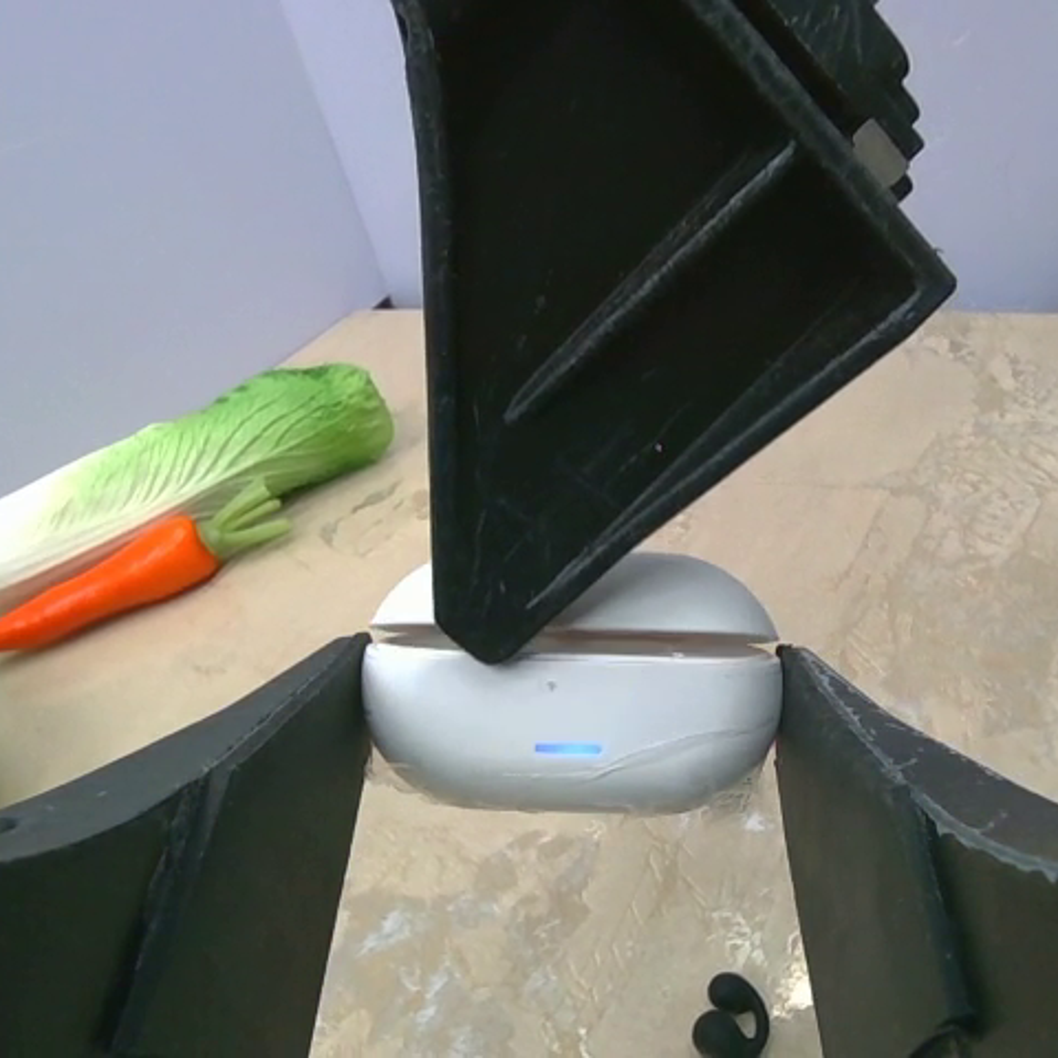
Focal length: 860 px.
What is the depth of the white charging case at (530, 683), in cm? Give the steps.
True span ≈ 6.3 cm
Edges: (364, 683), (779, 683)
Span in pixels = 779 - 364 = 415 px
Depth = focal length * true span / span in pixels = 860 * 6.3 / 415 = 13.1 cm
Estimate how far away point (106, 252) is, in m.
0.654
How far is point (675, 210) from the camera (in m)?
0.098
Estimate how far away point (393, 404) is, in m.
0.688
